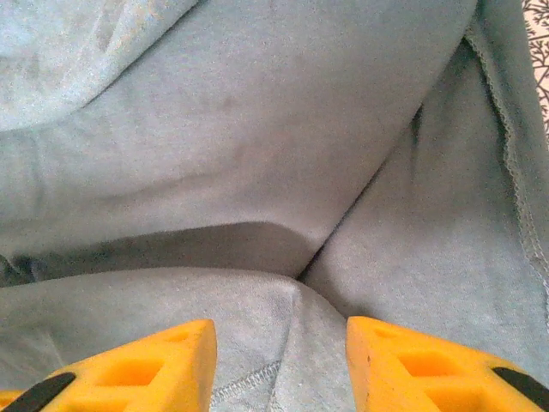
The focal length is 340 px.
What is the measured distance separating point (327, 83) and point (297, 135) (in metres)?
0.03

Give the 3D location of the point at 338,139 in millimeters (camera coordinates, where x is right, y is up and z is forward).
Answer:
(28, 31, 155)

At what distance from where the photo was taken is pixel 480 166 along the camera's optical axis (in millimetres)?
136

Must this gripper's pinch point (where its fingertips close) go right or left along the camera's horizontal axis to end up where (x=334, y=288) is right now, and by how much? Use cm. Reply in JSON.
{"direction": "right", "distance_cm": 2.6}

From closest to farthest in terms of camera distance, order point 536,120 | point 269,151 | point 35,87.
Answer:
point 536,120 < point 269,151 < point 35,87

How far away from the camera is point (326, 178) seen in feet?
0.52

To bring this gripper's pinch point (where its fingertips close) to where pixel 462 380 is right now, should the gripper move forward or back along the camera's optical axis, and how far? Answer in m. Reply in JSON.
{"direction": "back", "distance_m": 0.034}

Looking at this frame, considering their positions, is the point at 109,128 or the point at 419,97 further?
the point at 109,128

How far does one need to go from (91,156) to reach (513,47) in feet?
0.73

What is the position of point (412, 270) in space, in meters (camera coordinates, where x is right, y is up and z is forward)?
(0.059, -0.029, 0.147)

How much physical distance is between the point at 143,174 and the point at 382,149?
13.1 cm

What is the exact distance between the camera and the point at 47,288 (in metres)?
0.17

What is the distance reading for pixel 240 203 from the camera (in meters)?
0.17

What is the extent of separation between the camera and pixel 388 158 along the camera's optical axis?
14.8cm

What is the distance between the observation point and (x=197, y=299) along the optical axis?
159 millimetres

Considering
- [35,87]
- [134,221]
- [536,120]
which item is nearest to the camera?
[536,120]

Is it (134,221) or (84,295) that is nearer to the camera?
(84,295)

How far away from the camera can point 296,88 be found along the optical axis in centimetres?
16.1

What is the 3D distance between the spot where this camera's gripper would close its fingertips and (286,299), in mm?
64

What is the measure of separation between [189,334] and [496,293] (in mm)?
125

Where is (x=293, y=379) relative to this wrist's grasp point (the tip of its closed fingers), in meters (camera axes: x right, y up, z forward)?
(0.006, -0.042, 0.055)

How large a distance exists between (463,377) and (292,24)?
15.7 centimetres

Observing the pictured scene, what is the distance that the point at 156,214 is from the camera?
190 millimetres

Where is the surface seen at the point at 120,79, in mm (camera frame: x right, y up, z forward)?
(-92, 74, 195)

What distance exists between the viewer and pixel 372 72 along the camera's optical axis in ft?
0.49

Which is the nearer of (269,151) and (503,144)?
(503,144)

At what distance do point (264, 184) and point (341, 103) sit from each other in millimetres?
53
